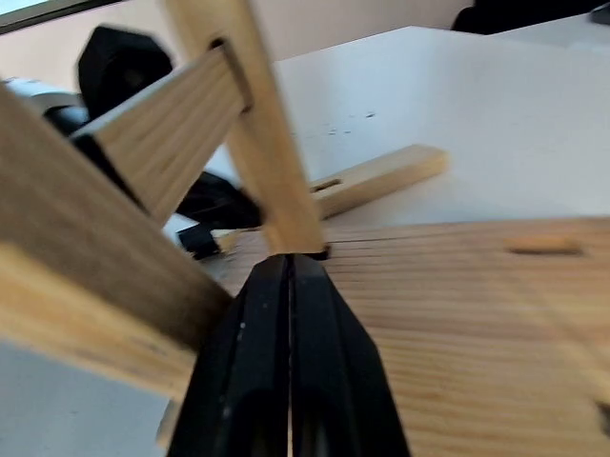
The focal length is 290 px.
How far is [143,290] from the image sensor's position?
69 millimetres

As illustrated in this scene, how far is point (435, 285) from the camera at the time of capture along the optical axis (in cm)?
15.6

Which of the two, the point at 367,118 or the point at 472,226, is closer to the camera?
the point at 472,226

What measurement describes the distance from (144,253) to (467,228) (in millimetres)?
183

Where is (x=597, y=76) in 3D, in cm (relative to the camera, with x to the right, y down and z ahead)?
(38.5, -21.5, 36.0)

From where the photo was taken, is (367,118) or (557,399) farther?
(367,118)

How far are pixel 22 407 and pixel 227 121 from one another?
20.0cm

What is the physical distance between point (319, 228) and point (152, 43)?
0.135 m

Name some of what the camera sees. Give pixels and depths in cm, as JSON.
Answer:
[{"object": "board", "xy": [458, 315], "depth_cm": 14.1}, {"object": "shorter leg", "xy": [257, 124], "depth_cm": 14.3}]

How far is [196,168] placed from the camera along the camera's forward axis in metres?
0.102

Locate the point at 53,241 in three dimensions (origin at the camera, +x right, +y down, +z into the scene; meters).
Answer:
(-0.045, -0.001, 0.053)

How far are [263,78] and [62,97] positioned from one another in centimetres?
15.8

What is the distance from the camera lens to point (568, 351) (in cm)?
12.1

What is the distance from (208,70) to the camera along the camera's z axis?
112 millimetres

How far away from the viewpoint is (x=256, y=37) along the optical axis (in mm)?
124

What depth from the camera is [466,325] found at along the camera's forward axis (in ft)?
0.449

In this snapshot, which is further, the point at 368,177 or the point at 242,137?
the point at 368,177

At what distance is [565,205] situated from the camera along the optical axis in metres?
0.204
